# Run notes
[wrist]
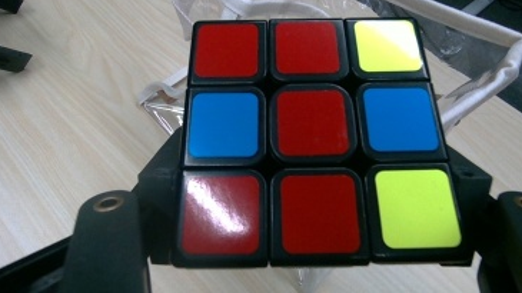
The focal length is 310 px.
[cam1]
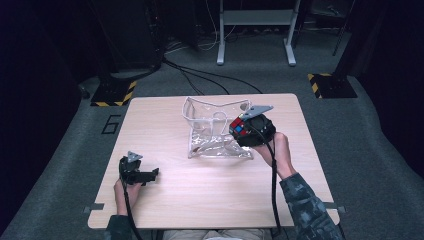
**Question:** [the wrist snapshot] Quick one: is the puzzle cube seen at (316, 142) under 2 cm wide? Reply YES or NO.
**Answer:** NO

